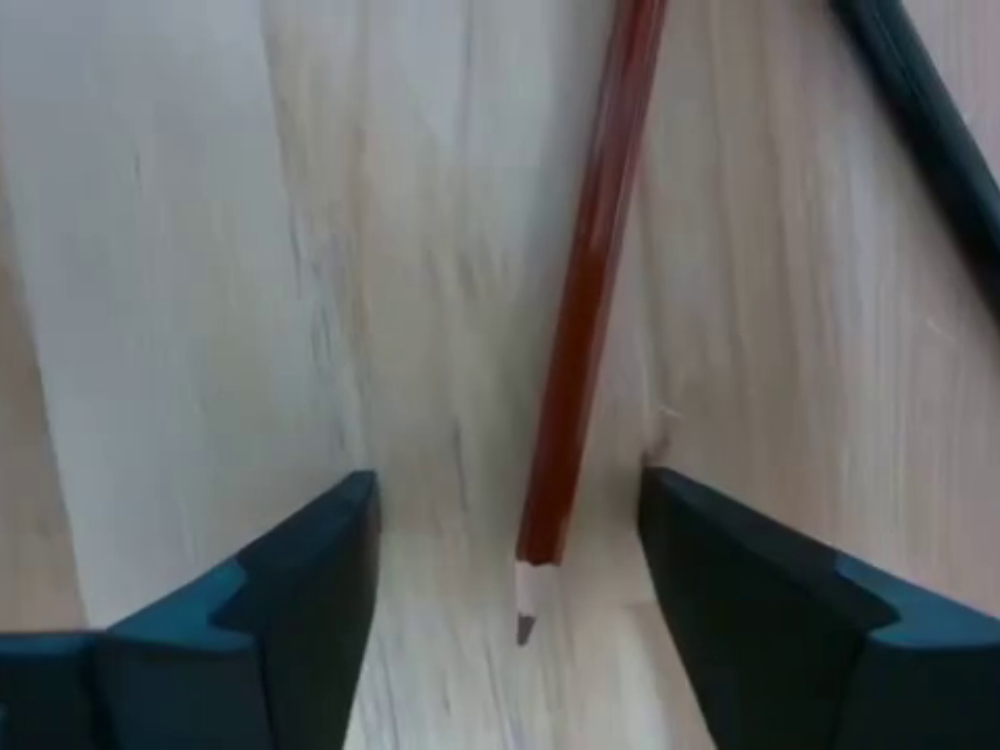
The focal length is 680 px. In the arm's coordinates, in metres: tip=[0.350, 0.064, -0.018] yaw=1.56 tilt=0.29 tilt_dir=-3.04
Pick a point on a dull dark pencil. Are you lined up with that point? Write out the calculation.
Dull dark pencil: at (951, 169)
Where the gripper would land: (507, 493)
Gap right in the picture ≈ 0.068 m
Gap up in the picture ≈ 0.052 m
Picture right, in the arm's axes = (cos(yaw), sin(yaw)) = (cos(1.56), sin(1.56)) = (0.011, 1.000)
Picture up, in the arm's axes = (-sin(yaw), cos(yaw)) = (-1.000, 0.011)
Move = gap right * picture right + gap up * picture up = 0.068 * (0.011, 1.000) + 0.052 * (-1.000, 0.011) = (-0.051, 0.069) m
Target = tip + move = (0.350, 0.064) + (-0.051, 0.069) = (0.299, 0.133) m
Distance to move = sqrt((-0.051)^2 + 0.069^2) = 0.086 m
Lined up (within 0.02 m)? 0.086 >= 0.02, so no
